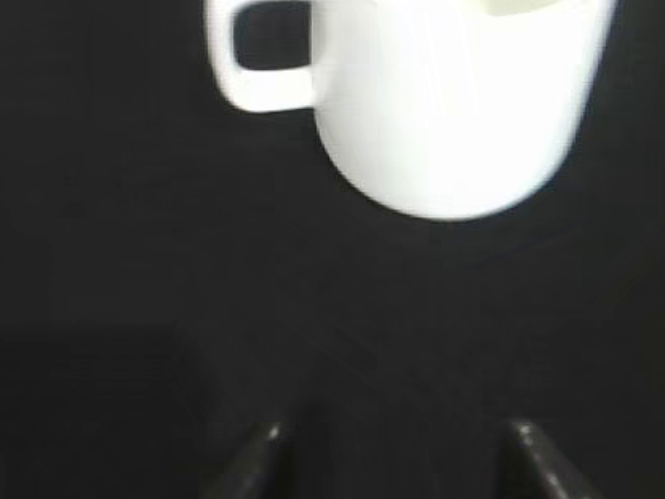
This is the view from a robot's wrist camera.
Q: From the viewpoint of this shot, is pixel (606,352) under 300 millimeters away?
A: yes
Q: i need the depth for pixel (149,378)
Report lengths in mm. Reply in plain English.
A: Seen from the camera, pixel (149,378) lies at a depth of 236 millimeters.
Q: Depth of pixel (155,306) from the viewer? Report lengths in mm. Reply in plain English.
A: Seen from the camera, pixel (155,306) lies at a depth of 247 millimeters.
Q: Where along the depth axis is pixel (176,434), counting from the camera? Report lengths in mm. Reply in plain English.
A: From where the picture was taken, pixel (176,434) is about 228 millimeters away.
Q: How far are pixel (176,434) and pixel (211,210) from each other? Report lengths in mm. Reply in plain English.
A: The vector from pixel (176,434) to pixel (211,210) has a length of 74 millimeters.
